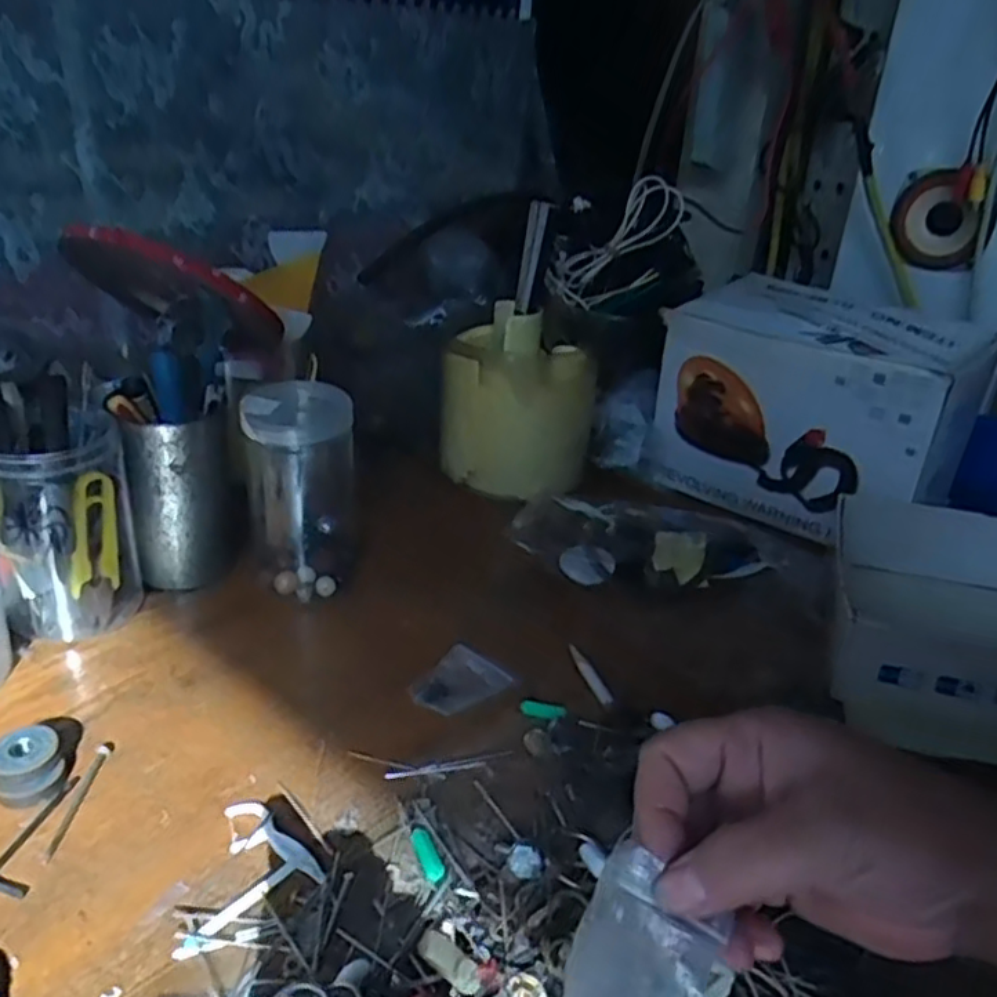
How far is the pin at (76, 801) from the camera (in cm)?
36.6
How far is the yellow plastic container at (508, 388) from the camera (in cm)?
64.9
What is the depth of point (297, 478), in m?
0.473
